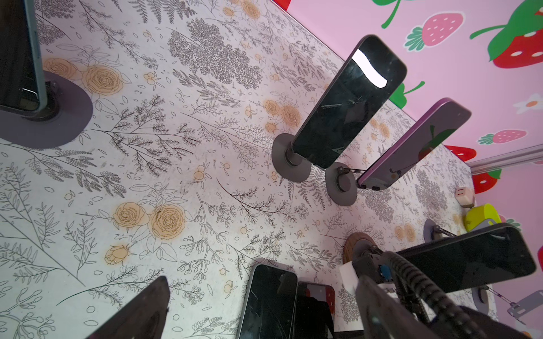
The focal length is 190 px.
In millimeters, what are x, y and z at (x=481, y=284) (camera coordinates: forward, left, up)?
(245, -281, -128)

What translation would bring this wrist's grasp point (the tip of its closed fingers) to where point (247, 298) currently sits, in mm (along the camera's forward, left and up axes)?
(147, 20, -93)

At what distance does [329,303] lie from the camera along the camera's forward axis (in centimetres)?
28.9

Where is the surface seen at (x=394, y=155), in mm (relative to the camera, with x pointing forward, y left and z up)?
(269, -186, 29)

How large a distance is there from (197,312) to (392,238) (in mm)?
395

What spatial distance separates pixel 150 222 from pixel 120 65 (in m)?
0.197

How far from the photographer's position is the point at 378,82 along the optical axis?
0.224 metres

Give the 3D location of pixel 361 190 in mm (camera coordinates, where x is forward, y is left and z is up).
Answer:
(397, -205, -26)

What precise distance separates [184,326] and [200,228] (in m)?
0.100

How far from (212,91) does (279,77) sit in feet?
0.475

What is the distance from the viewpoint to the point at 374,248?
34.3 centimetres

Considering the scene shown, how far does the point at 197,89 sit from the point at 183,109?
0.134ft

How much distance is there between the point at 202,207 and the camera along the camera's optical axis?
0.251 metres

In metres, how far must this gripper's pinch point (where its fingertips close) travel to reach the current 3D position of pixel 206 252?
0.167

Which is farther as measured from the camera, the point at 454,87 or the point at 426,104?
the point at 426,104

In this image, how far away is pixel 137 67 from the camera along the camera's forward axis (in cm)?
25.8

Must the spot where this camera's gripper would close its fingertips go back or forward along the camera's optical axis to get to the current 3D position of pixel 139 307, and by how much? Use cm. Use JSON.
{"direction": "back", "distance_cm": 2.2}

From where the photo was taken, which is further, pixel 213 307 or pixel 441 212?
pixel 441 212

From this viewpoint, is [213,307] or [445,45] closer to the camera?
[213,307]

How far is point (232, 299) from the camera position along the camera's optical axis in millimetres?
240

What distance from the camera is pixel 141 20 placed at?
0.277 metres

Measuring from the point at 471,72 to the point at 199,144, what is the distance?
2.202 ft

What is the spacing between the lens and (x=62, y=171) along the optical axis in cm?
19.9

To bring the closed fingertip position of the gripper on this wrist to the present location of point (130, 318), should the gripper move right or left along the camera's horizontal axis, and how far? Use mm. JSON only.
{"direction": "left", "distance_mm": 47}

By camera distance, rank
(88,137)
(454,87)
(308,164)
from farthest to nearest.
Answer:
1. (454,87)
2. (308,164)
3. (88,137)

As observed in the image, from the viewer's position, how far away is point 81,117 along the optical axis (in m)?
0.218

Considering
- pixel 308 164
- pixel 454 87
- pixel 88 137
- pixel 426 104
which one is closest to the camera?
pixel 88 137
